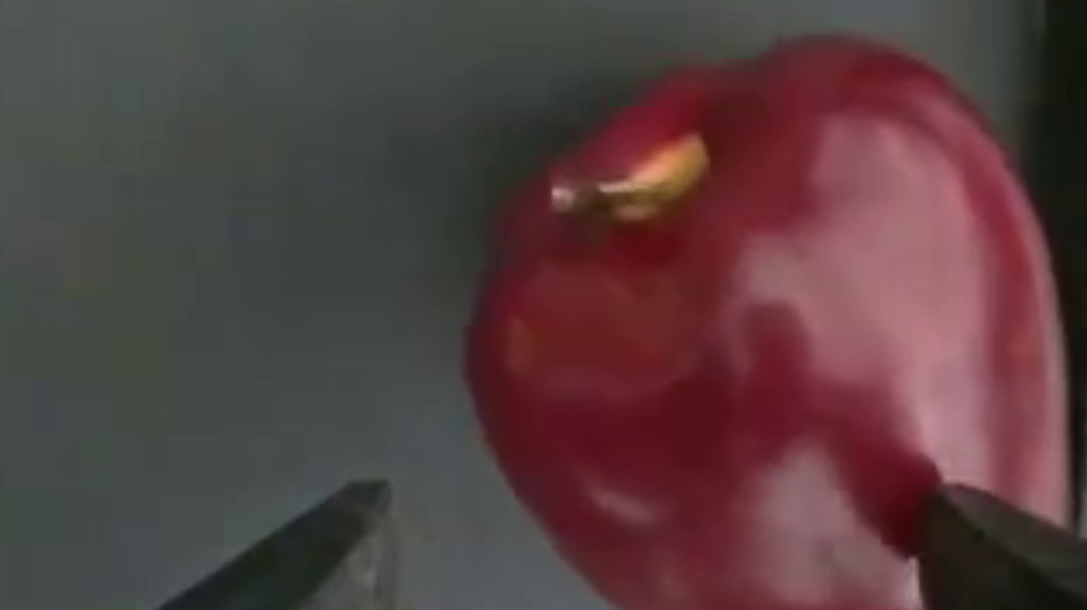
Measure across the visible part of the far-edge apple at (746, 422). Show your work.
Actual span ≈ 6.3 cm
Edge pixels: (566, 560), (1029, 206)
Span in pixels = sqrt((1029 - 566)^2 + (560 - 206)^2) = 583 px
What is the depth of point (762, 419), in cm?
10.7
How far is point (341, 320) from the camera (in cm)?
16.4
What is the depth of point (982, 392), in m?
0.114
